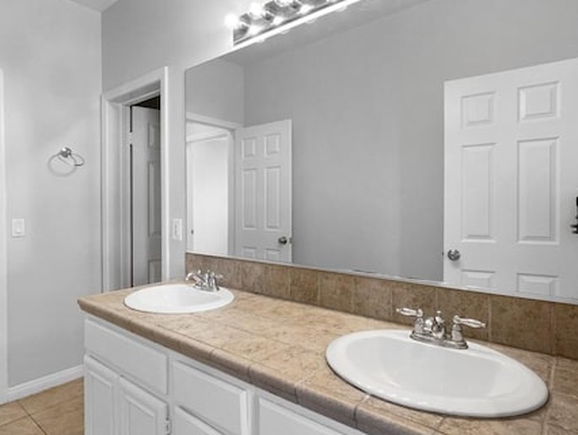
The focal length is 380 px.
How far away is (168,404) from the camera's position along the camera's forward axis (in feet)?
4.15

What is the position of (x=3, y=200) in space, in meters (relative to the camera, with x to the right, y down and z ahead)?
(-1.79, -0.11, 2.34)

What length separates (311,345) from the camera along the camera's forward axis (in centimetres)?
113

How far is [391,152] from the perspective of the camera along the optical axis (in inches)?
53.6

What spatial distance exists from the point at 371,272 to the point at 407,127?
0.54m

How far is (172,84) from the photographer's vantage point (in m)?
2.19

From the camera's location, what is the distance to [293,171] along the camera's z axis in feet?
5.41

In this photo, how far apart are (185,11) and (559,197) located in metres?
2.05

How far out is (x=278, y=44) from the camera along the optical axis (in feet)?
5.44

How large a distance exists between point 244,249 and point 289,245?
28cm

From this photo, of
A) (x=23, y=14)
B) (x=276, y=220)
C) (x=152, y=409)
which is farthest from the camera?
(x=23, y=14)

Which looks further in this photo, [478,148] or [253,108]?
[253,108]

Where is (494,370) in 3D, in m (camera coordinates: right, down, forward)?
(0.52, 0.39, 0.99)

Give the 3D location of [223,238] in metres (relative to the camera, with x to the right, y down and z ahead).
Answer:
(-0.34, 0.11, 1.97)

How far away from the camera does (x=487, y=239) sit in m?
1.17

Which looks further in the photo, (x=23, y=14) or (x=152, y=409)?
(x=23, y=14)

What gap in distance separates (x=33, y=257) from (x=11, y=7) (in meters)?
1.61

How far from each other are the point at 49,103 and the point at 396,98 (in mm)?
2370

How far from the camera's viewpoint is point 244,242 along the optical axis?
1854 millimetres

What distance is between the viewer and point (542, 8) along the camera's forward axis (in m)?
1.06

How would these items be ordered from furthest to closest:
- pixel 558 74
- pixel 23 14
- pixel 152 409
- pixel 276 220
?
1. pixel 23 14
2. pixel 276 220
3. pixel 152 409
4. pixel 558 74

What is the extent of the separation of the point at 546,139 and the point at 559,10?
1.15 ft

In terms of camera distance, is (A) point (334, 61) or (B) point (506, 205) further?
(A) point (334, 61)
